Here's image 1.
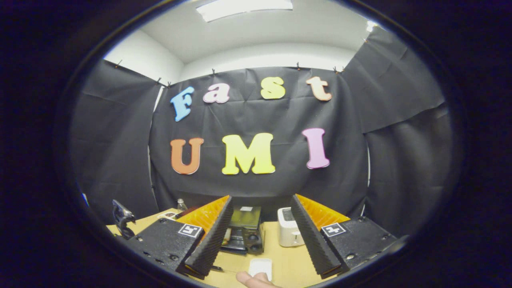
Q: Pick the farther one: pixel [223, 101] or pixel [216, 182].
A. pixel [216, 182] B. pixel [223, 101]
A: B
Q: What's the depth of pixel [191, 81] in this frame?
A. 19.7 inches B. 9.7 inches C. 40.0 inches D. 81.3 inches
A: C
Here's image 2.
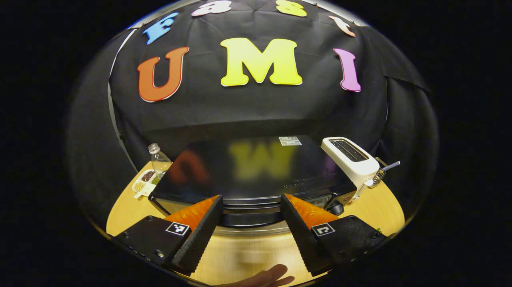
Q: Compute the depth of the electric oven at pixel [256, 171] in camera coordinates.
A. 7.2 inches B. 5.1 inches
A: A
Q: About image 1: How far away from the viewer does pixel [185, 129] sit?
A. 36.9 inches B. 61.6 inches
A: A
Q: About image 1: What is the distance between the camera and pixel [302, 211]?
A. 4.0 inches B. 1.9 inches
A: A
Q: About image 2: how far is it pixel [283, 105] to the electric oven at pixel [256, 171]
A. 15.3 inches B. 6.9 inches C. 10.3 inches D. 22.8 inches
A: A
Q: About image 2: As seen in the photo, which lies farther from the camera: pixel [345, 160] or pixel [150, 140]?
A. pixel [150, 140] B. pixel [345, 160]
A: A
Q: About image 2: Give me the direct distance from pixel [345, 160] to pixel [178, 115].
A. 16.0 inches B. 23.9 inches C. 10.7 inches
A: B
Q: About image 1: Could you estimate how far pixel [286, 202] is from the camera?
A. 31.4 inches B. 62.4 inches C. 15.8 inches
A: A
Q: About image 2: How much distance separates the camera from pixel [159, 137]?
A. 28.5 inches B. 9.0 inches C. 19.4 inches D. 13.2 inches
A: C
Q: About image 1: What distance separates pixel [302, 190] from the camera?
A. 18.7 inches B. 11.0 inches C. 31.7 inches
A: C
